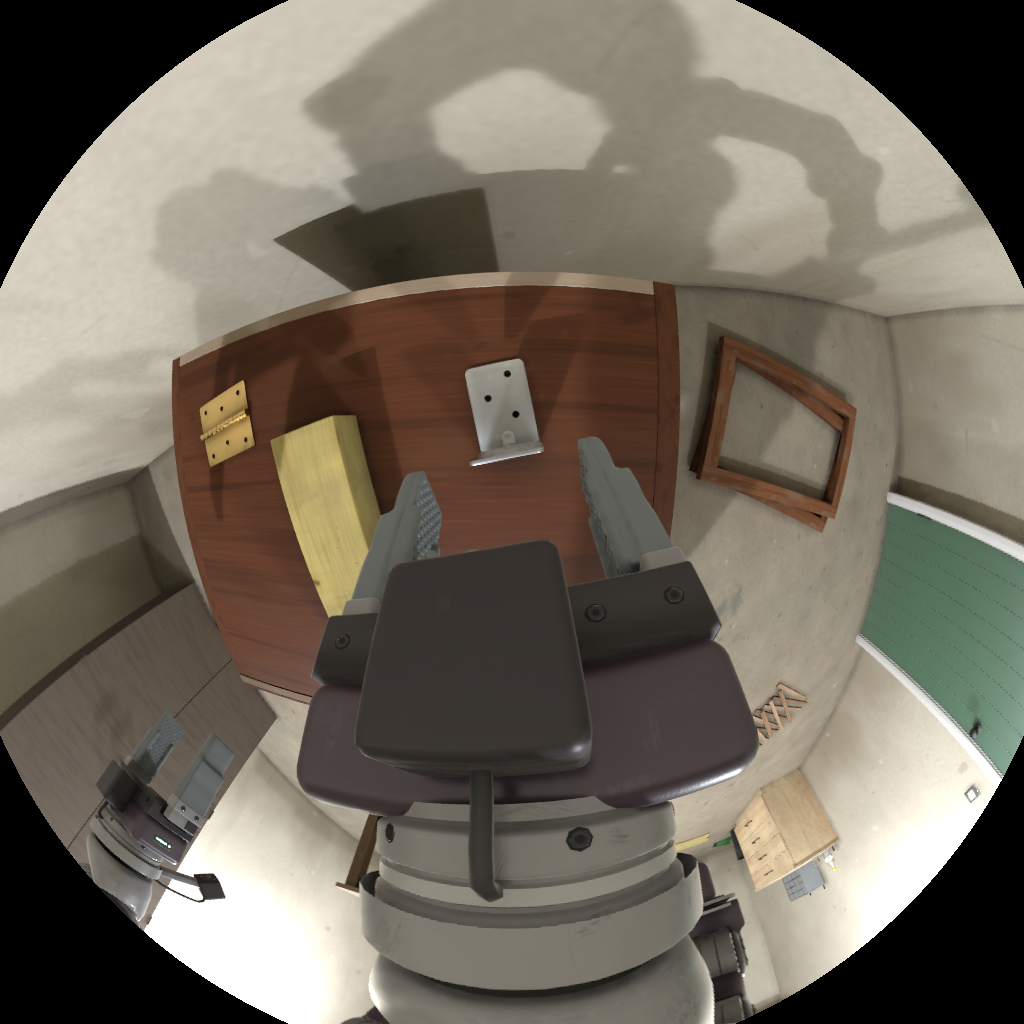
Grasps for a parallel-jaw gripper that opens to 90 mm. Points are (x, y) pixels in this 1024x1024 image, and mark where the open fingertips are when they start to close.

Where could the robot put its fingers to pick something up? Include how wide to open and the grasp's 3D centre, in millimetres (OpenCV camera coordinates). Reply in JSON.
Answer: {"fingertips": [[211, 406], [219, 455]], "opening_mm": 49, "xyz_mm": [-283, -77, 226]}

